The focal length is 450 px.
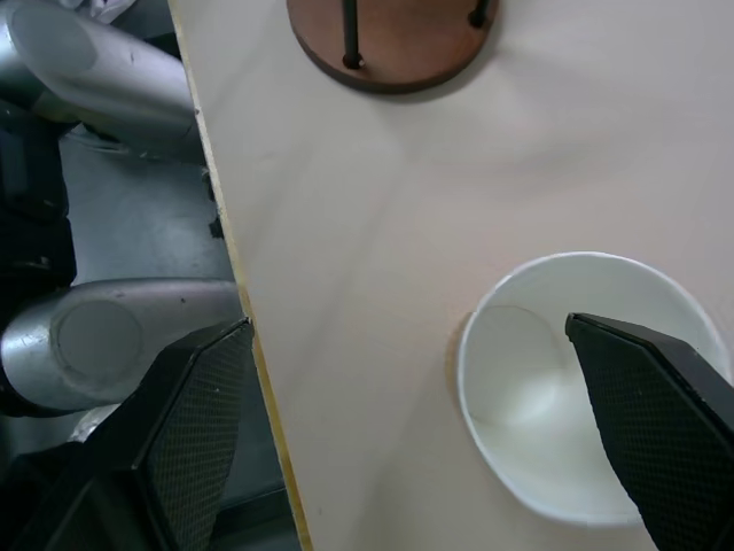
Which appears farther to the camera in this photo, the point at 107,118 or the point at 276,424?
the point at 107,118

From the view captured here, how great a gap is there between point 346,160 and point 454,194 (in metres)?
0.056

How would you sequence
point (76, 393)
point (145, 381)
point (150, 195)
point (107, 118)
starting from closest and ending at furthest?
point (145, 381) < point (76, 393) < point (107, 118) < point (150, 195)

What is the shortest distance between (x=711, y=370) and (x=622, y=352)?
14 mm

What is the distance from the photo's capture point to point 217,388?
0.266 feet

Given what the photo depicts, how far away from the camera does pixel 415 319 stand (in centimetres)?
21.4

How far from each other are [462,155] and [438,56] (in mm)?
50

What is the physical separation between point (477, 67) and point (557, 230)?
93 millimetres

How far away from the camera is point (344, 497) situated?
0.202 metres

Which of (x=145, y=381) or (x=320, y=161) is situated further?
(x=320, y=161)

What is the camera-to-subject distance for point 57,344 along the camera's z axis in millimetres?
301

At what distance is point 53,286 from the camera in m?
0.331

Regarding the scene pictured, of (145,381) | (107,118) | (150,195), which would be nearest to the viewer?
(145,381)

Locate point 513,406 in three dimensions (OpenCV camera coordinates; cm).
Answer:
(7.0, 5.9, 20.6)

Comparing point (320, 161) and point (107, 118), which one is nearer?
point (320, 161)

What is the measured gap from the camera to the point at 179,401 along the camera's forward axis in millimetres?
66

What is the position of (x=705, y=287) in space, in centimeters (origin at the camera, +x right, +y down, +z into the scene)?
(16.7, 0.5, 21.6)

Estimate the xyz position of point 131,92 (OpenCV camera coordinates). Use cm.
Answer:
(-20.4, -16.4, 39.8)

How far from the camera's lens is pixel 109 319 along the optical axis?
1.077ft

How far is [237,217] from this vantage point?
22.0 centimetres

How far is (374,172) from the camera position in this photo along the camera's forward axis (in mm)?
223

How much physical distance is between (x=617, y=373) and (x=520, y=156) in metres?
0.165
